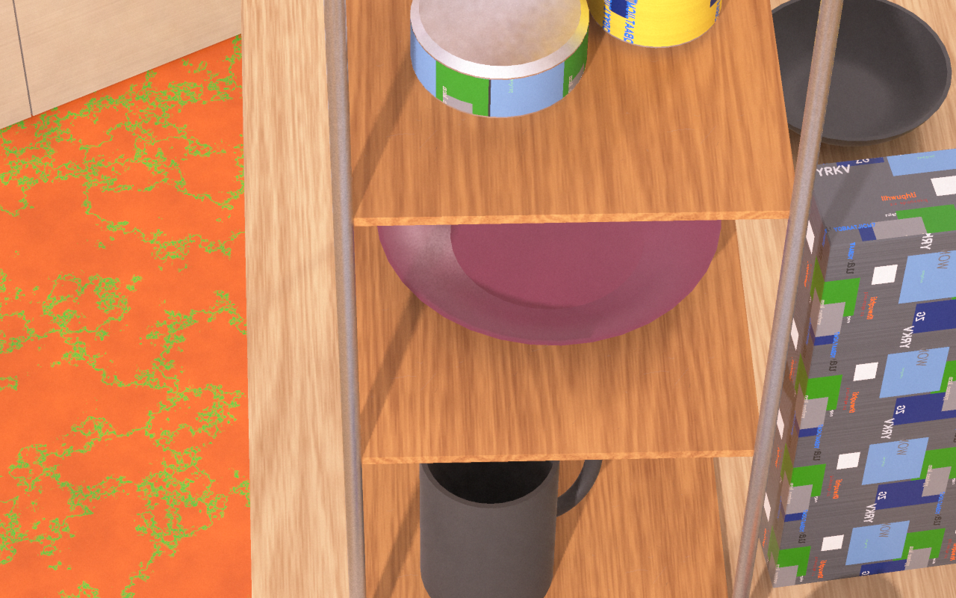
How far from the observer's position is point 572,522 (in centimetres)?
162.0

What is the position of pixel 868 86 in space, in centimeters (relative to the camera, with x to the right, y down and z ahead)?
(26.0, -14.2, 185.0)

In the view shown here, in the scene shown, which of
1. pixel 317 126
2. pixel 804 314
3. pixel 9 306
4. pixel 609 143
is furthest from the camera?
pixel 9 306

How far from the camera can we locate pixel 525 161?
1.298 meters

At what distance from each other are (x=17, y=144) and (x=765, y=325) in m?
1.339

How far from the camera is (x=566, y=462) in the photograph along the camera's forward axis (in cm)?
164.8

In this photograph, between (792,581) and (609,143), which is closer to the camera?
(609,143)

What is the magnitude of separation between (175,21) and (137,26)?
44 millimetres

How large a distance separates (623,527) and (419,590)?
12.7cm

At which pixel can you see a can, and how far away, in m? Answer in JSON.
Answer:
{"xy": [499, 53], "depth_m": 1.294}

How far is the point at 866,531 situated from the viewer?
156.9 cm

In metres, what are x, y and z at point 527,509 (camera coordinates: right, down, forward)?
(0.027, 0.114, 1.498)

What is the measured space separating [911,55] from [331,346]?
448 mm

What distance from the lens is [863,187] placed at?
139.0 centimetres

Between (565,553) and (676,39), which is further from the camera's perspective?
(565,553)

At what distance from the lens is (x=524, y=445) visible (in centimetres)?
142.4

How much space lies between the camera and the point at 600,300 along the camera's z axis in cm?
147.9

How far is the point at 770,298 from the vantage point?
68.39 inches
